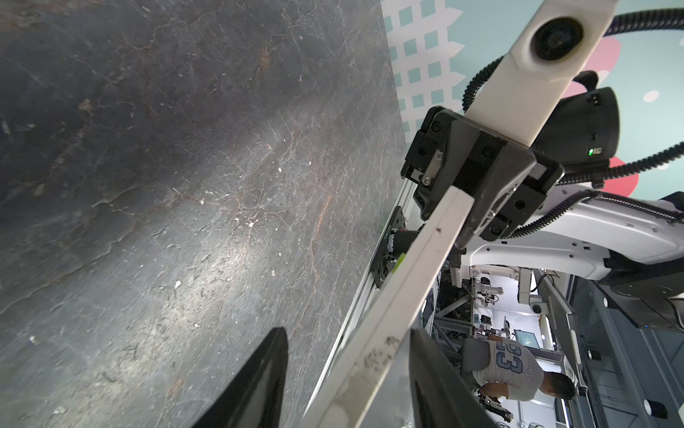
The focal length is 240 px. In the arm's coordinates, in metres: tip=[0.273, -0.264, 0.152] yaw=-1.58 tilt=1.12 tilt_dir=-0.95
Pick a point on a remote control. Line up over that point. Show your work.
Remote control: at (407, 281)
Going straight down, the gripper lands at: (167, 297)
Error right in the image ≈ 0.014 m
Error up in the image ≈ 0.022 m
Image right, in the arm's axes = (cos(yaw), sin(yaw)) = (cos(-1.58), sin(-1.58)) = (-0.009, -1.000)
Image up, in the arm's axes = (-sin(yaw), cos(yaw)) = (1.000, -0.009)
Move = error right × image right + error up × image up = 0.014 × (-0.009, -1.000) + 0.022 × (1.000, -0.009) = (0.022, -0.014) m
Goal = tip + move = (0.273, -0.264) + (0.022, -0.014) = (0.295, -0.278) m
Distance to move = √(0.022² + (-0.014)²) = 0.026 m
Already lined up (within 0.02 m)? 0.026 ≥ 0.02, so no
